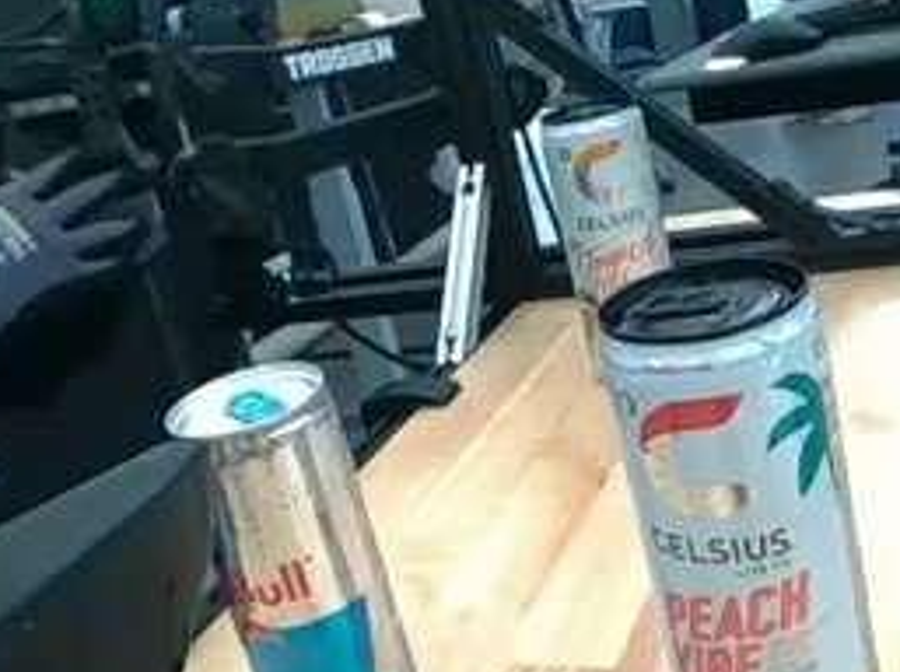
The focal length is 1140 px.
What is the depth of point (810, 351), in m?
0.28
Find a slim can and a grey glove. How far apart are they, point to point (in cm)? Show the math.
Slim can: pixel (712, 330), depth ≈ 27.1 cm
Grey glove: pixel (36, 239), depth ≈ 63.0 cm
Difference across the image ≈ 31.2 cm
Depth difference = 63.0 - 27.1 = 35.9 cm
Total distance = √(difference across the image² + depth difference²) = √(31.2² + 35.9²) = 47.6 cm
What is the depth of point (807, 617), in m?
0.29
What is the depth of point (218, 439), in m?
0.34
